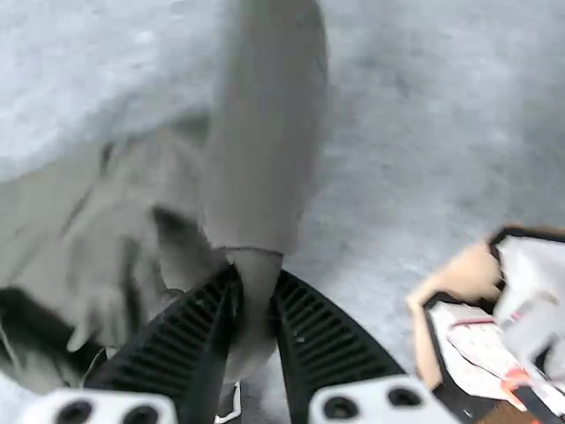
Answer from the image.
(1) Depth to the spot at column 212, row 367, please. Report lengths in mm.
Solution: About 96mm
(2) Any idea how far the spot at column 258, row 271 is from the spot at column 122, row 226? Report lengths in mm.
Solution: About 136mm
(3) How far would I have to move to get from the spot at column 247, row 295 to the spot at column 136, row 142 in a straight line? Report lengths in mm.
Solution: About 142mm
(4) Based on this photo, what's the distance between the spot at column 172, row 151 and the spot at column 212, row 367? Report lengths in mm.
Solution: About 149mm
(5) So how far away from us is the spot at column 247, row 295 in this picture? Report lengths in mm.
Solution: About 121mm
(6) From the viewpoint of this shot, is the spot at column 258, row 271 under 70mm away? (yes/no)
Solution: No
(7) Distance from camera to the spot at column 199, row 76: does it exceed 110mm? (yes/no)
Solution: Yes
